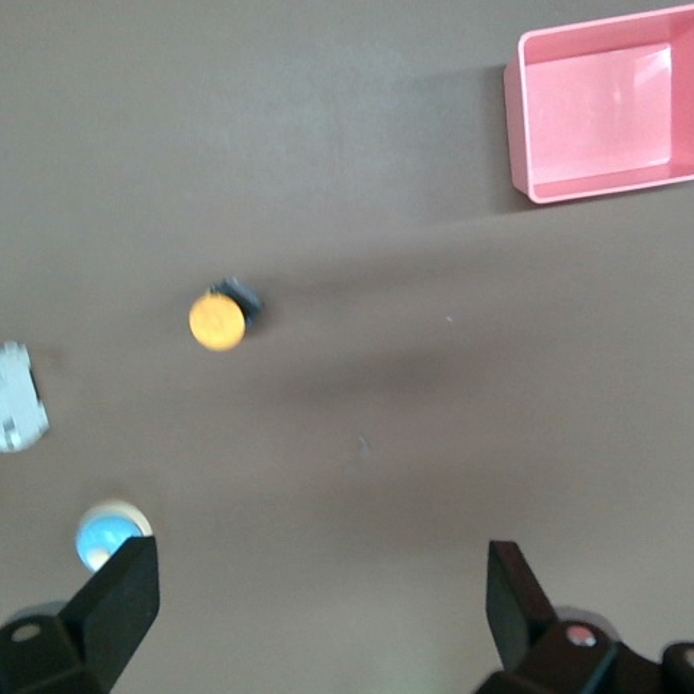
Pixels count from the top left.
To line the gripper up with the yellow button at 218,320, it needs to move 92 mm left.
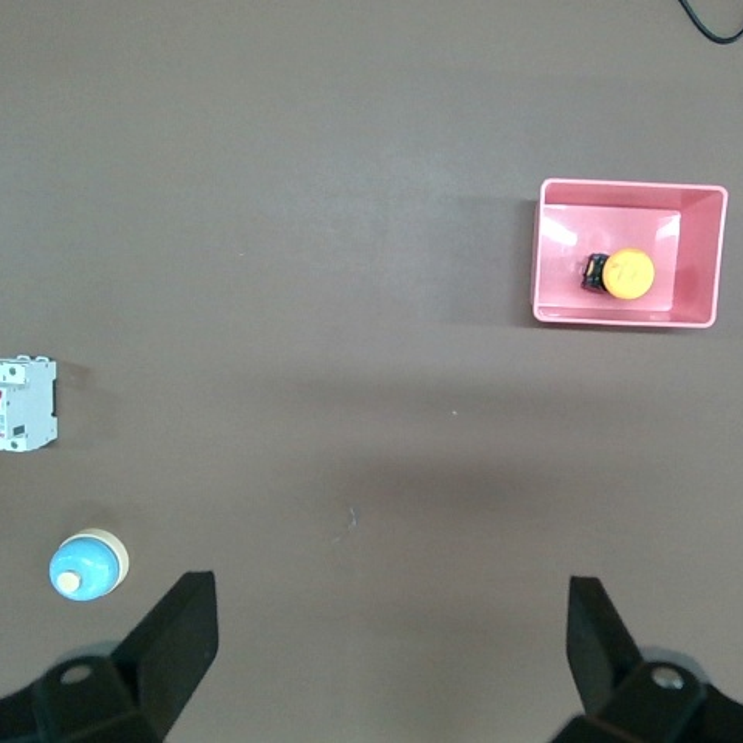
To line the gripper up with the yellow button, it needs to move 156 mm right.
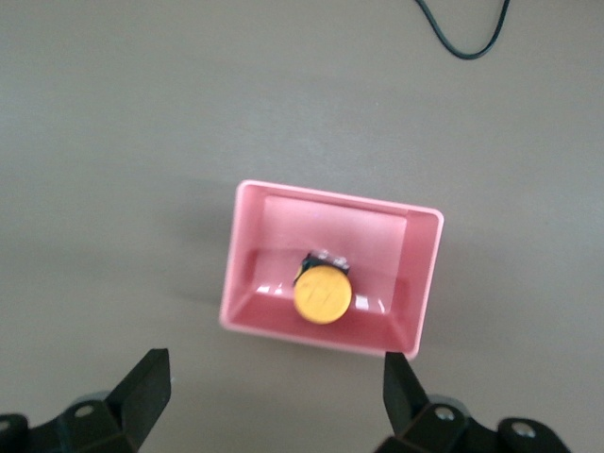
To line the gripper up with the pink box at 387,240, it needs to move 85 mm right.
